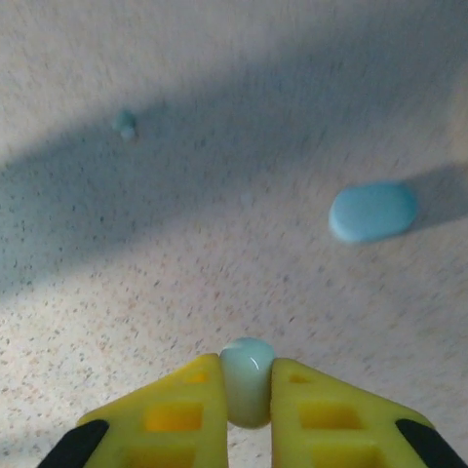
is the blue case @ 371,211 thinner than 6.4 cm across
[A] No
[B] Yes
B
Give me a length estimate for the blue case @ 371,211.
[A] 12.9 cm
[B] 27.1 cm
[C] 6.1 cm
C
Is the pale bud @ 248,369 or is the blue case @ 371,211 the farther one from the camera?
[A] the pale bud
[B] the blue case
B
